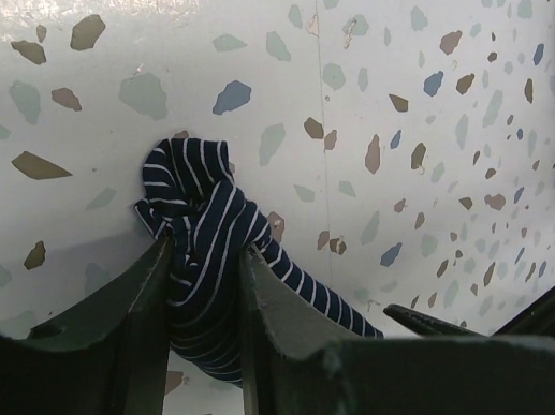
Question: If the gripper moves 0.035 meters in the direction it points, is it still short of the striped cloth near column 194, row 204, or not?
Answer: No.

